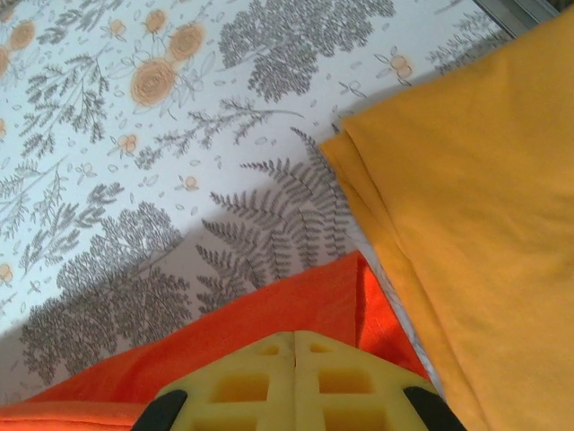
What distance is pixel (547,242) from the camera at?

around 161 millimeters

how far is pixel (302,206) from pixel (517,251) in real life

around 121 millimeters

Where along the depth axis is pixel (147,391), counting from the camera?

around 204 millimeters

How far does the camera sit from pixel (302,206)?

around 228 millimeters

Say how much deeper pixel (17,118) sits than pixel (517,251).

around 142 millimeters

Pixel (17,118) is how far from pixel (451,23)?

around 357 millimeters

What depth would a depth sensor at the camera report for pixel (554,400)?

around 150 millimeters

